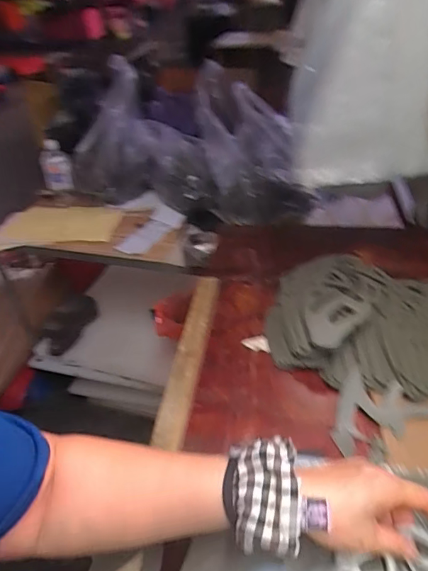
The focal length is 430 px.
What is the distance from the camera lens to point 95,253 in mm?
1216

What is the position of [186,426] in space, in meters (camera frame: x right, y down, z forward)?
(-0.035, 0.179, 0.548)

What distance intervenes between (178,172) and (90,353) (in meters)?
0.687

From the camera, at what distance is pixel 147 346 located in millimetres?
1509

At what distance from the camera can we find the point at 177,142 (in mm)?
1324

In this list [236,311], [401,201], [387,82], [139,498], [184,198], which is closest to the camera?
[139,498]

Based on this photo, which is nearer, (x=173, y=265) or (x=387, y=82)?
(x=387, y=82)

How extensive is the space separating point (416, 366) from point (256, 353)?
21.1 cm

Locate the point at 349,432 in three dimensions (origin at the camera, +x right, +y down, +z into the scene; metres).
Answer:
(0.161, 0.174, 0.509)

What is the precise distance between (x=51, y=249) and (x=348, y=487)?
1092 millimetres

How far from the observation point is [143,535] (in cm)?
34.2

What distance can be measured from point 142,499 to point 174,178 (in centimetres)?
110.9

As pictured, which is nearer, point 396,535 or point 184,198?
point 396,535

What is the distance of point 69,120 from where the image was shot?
2.582m

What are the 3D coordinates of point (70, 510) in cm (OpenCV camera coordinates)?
(-11.0, 17.2, 32.9)

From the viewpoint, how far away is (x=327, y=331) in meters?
0.576

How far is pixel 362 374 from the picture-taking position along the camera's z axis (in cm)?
55.2

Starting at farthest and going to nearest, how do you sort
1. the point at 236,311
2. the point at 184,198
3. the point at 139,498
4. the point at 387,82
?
the point at 184,198 > the point at 236,311 > the point at 387,82 > the point at 139,498

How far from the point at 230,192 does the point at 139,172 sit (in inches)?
13.15

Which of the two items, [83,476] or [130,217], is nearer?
[83,476]

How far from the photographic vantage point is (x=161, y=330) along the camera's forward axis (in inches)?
40.87

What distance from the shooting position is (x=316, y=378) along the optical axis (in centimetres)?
57.3

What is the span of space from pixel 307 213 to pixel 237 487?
91.2cm
